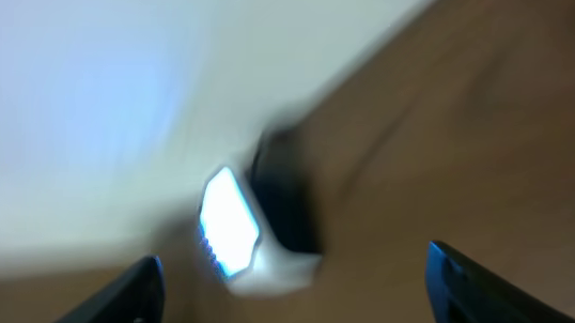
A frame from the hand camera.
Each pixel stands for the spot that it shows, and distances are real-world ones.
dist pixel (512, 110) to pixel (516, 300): 0.17 m
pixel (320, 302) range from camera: 0.34 m
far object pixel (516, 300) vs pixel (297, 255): Pixel (297, 255)
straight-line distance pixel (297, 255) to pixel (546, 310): 0.30 m
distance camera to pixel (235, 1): 0.22 m
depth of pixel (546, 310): 0.06 m
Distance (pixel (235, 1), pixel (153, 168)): 0.25 m
